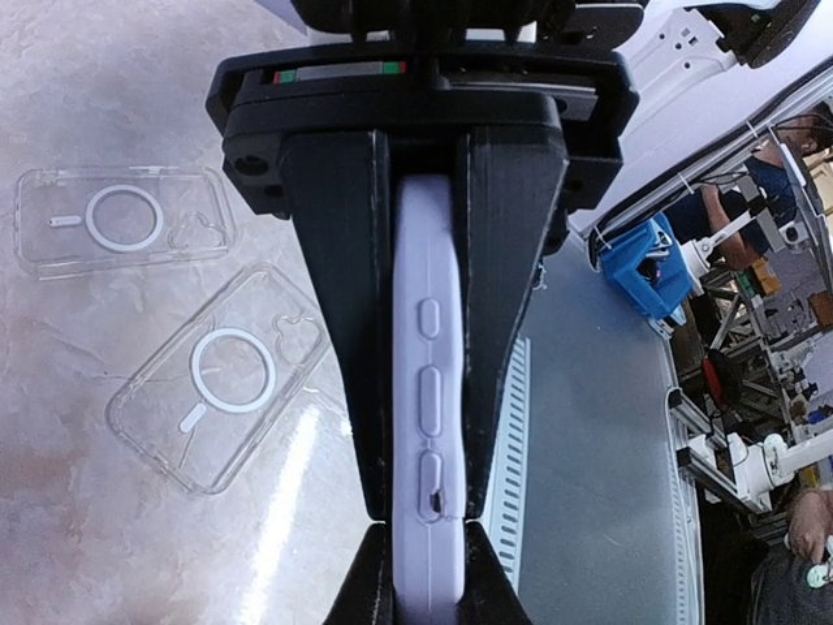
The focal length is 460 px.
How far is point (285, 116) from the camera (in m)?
0.086
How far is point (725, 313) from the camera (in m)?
3.341
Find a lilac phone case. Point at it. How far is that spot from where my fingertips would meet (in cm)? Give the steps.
Where the fingertips would meet: at (423, 541), depth: about 9.4 cm
Lilac phone case: at (430, 462), depth: about 6.9 cm
Forward = object depth - fingertip depth = 6.9 - 9.4 = -2.5 cm
Right of the fingertips: about 0.1 cm
Down from the fingertips: about -2.7 cm
Total distance = sqrt(forward^2 + right^2 + down^2) = sqrt((-2.5)^2 + 0.1^2 + (-2.7)^2) = 3.7 cm
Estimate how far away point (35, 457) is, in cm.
16.4
